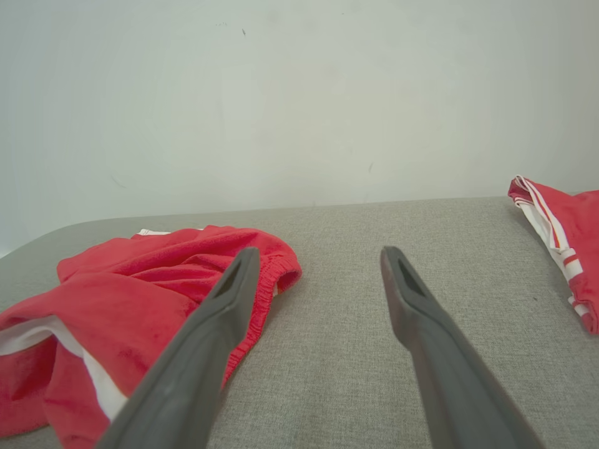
The point at column 101, row 217 vs the point at column 302, row 78, which is nearer the lens? -> the point at column 302, row 78
How far would I have to move to get from the point at column 24, row 273 to the point at column 101, row 217 in a straight line? -> 407 millimetres
Along the optical axis, what's the offset from the point at column 506, row 188 to the point at column 223, row 111? -> 79 millimetres
Farther one, the point at column 88, row 322 or the point at column 24, row 273? -> the point at column 24, row 273
